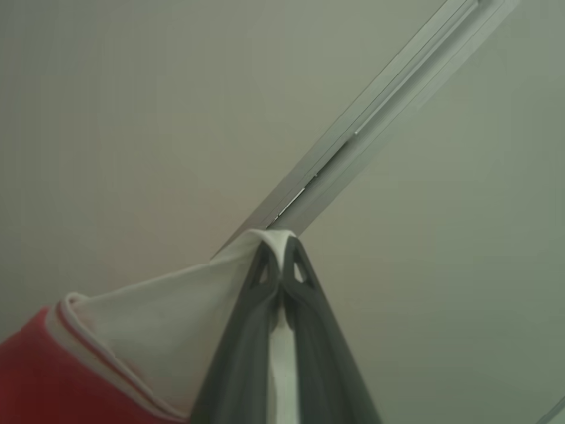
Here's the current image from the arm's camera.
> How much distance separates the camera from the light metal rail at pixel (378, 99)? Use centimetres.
34.3 cm
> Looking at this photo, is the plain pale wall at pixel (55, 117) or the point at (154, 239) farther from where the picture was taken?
the point at (154, 239)
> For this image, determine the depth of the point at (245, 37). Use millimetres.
282 mm
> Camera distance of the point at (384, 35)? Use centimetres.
31.7 cm
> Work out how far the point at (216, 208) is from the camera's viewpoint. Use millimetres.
335 mm
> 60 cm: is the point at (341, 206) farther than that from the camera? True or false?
false
